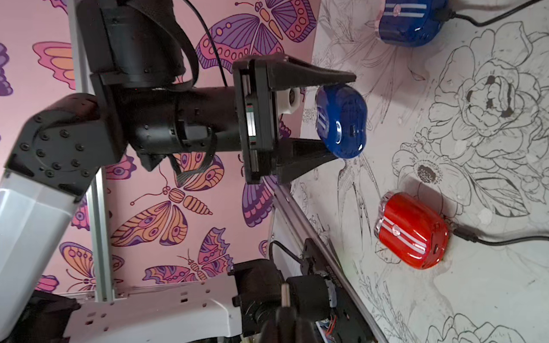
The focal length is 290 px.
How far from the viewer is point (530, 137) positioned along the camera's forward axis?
0.194 meters

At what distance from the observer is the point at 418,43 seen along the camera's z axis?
0.271 m

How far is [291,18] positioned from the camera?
1.938 feet

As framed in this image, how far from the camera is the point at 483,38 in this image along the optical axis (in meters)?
0.227

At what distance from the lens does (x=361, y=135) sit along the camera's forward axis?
223mm

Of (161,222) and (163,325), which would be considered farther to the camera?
(161,222)

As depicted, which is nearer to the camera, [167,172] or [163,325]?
[163,325]

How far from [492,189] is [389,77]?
0.166m

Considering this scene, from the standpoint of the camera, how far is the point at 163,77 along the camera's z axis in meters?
0.253

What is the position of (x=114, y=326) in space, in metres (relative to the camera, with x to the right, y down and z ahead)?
(-0.179, 0.162, 0.331)

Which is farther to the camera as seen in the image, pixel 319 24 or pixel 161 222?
pixel 161 222

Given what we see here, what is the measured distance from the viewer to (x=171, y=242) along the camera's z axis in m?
0.706

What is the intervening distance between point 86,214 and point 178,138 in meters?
0.498

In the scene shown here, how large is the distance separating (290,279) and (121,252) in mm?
449

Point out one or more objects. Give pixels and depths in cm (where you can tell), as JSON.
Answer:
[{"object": "charging plug", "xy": [284, 295]}, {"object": "blue electric shaver", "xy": [342, 134], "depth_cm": 22.3}]

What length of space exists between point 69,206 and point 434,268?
336 mm

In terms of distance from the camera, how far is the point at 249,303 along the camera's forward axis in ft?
1.206

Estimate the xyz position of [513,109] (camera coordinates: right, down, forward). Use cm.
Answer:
(17.4, -4.2, 20.4)
